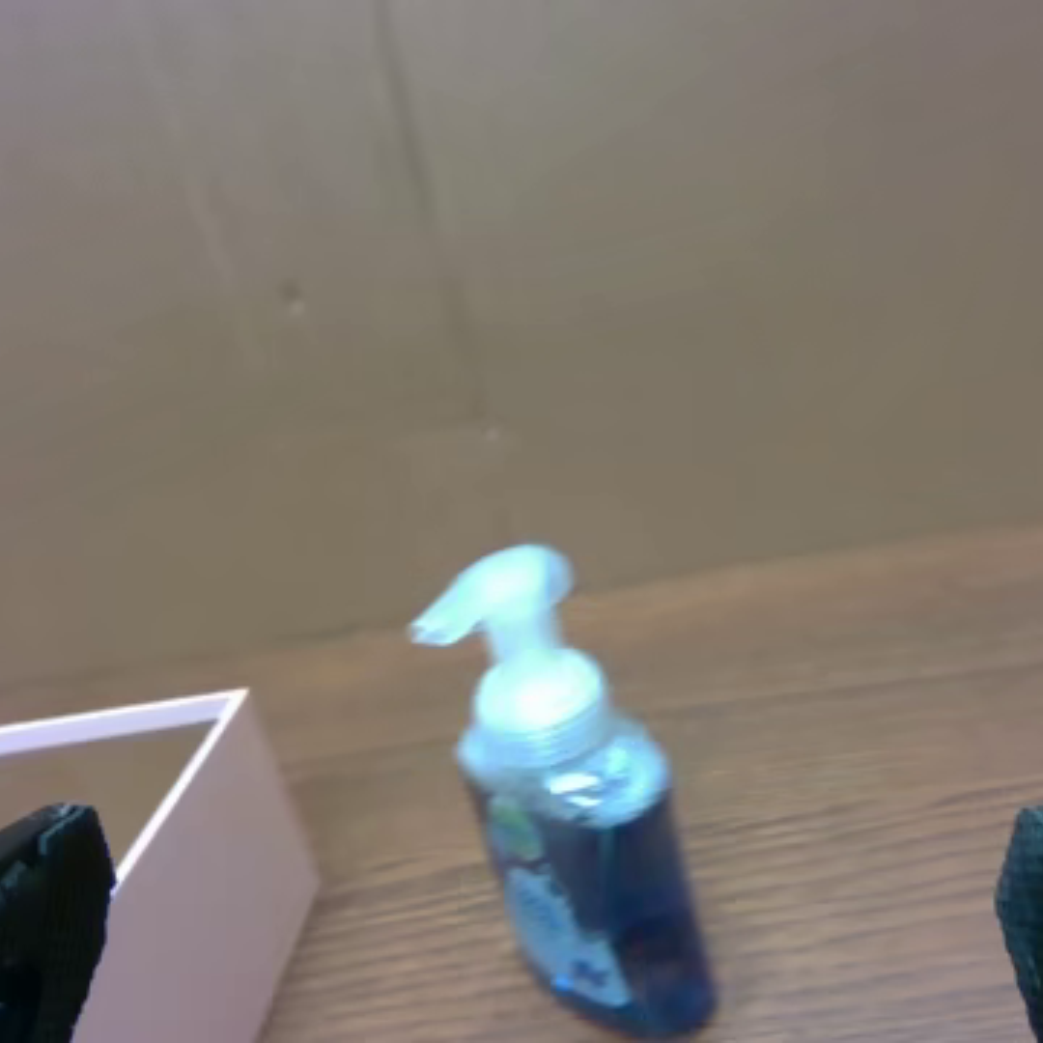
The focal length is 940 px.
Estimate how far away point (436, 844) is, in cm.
43.2
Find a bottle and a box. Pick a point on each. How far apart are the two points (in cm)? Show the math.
Bottle: pixel (560, 757), depth ≈ 28.0 cm
Box: pixel (224, 931), depth ≈ 33.6 cm
Offset across the image ≈ 14.3 cm
Depth offset = 33.6 − 28.0 = 5.6 cm
Distance = √(offset across the image² + depth offset²) = √(14.3² + 5.6²) = 15.4 cm
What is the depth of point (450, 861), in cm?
41.8
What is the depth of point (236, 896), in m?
0.347
